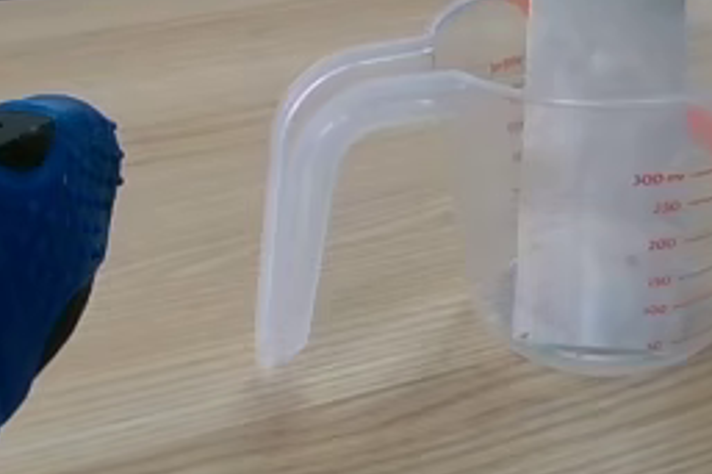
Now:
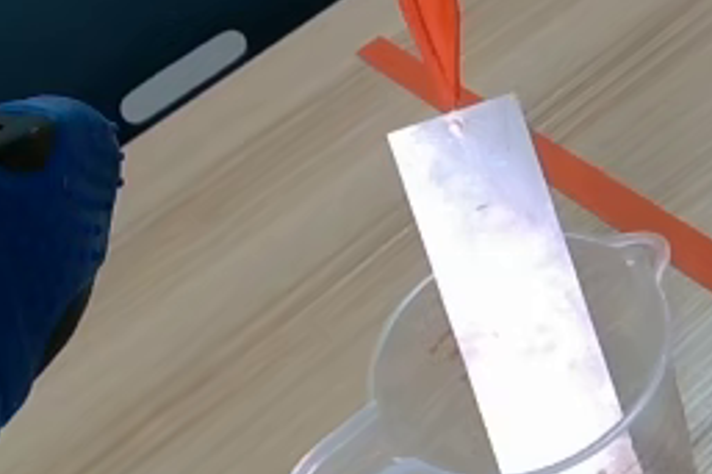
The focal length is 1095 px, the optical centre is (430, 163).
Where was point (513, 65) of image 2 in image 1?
hidden
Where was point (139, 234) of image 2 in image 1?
[183, 26]
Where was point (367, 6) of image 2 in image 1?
out of view
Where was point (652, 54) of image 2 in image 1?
out of view
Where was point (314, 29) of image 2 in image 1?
out of view
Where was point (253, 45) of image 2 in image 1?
out of view
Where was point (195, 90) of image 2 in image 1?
hidden
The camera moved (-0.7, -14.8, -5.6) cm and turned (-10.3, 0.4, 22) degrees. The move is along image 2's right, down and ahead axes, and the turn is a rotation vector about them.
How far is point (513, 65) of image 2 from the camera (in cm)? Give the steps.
Same point in image 1: hidden, so can't triangulate
Estimated depth ≈ 57.8 cm
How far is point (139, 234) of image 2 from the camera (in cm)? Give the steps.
Same point in image 1: (183, 26)
Lens distortion: small
Without the rotation = (183, 26) rotated by (10.3, -0.4, -22) degrees = (95, -67)
Disparity in y = -67 - 234 = -301 px
Pixels from centre = -67 - 163 = -230 px
Depth = (focal length × move down - pixels from centre × move ahead) / disparity = (1095 × (-14.8) - (-230) × (-5.6)) / (-301) = (-16206 - 1288) / (-301) = -17494 / (-301) = 58.1 cm
